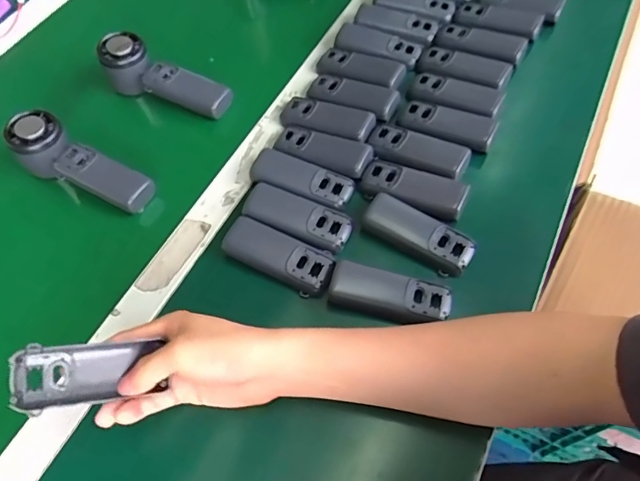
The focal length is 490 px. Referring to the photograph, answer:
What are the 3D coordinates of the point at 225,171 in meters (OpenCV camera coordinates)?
(-0.102, -0.074, 0.529)

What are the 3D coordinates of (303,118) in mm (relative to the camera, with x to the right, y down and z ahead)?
(-18, -133, 535)

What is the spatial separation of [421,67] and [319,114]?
14.3cm

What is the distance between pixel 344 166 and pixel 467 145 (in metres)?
0.129

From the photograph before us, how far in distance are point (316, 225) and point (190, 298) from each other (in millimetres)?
143

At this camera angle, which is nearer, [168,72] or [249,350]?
[249,350]

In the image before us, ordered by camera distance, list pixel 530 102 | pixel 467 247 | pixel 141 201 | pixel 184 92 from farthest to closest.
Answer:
1. pixel 530 102
2. pixel 184 92
3. pixel 141 201
4. pixel 467 247

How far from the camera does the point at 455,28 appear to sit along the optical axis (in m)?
0.599

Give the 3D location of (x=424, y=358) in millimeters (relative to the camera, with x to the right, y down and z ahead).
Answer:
(76, 86, 353)

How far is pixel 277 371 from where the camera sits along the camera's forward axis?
36.2 centimetres

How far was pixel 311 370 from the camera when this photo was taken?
1.188ft

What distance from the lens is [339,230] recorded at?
46.5cm

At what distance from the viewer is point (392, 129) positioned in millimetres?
521

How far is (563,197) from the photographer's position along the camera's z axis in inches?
38.62

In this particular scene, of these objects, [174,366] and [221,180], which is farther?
[221,180]

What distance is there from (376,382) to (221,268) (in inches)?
7.57

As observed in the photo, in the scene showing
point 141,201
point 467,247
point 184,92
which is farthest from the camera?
point 184,92

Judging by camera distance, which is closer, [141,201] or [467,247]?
[467,247]

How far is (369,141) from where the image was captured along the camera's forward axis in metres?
0.520

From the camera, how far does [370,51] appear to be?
0.589 m

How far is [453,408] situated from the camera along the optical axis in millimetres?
358

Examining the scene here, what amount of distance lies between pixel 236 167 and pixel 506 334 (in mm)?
322

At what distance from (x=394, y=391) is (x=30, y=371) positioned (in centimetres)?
26.3
